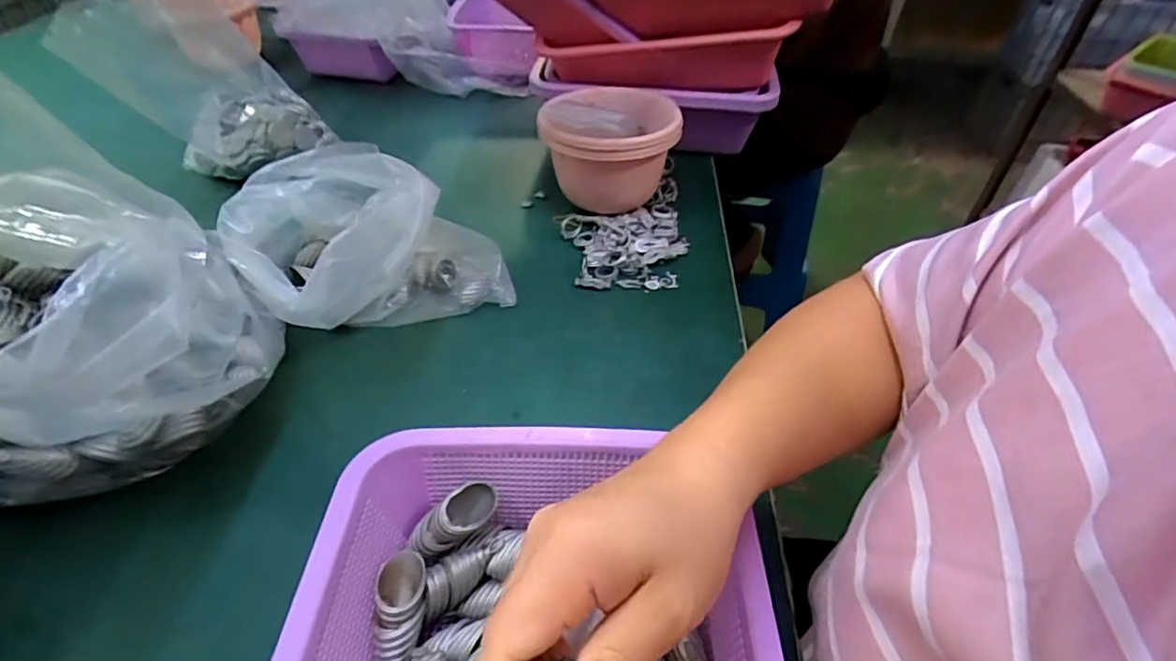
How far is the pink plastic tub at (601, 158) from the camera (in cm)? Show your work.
Endpoints: (537, 129), (682, 129)
True span: about 15.5 cm
Span in pixels = 682 - 537 = 145 px
Focal length: about 580 px
Distance = focal length * true span / span in pixels = 580 * 15.5 / 145 = 62.0 cm
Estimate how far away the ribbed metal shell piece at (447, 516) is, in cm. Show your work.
Endpoints: (417, 552), (493, 488)
True span: about 5.9 cm
Span in pixels = sqrt((493 - 417)^2 + (552 - 488)^2) = 99 px
Distance = focal length * true span / span in pixels = 580 * 5.9 / 99 = 34.6 cm
